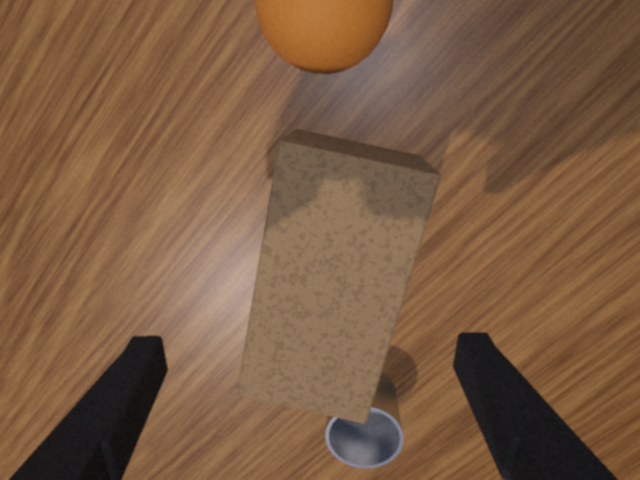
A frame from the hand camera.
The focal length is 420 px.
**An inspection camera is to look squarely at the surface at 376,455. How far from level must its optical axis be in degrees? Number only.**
1

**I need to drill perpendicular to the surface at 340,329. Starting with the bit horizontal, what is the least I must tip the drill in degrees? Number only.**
90

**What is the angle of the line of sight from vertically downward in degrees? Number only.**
20

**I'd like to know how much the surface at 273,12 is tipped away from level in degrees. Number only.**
42

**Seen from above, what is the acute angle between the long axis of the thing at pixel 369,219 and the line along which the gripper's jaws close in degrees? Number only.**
78

